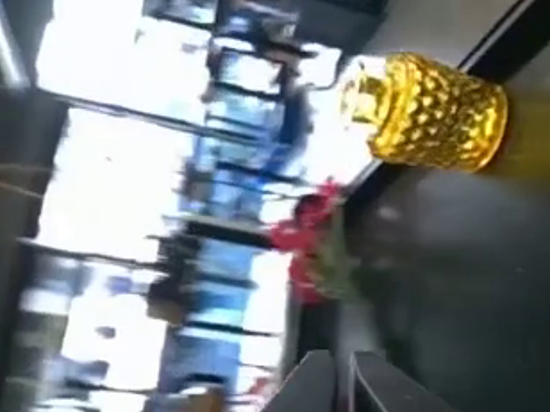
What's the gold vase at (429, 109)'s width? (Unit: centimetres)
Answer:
6.3
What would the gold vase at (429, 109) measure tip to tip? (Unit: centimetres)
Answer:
10.7
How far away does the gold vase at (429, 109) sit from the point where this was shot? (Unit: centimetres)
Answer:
35.8
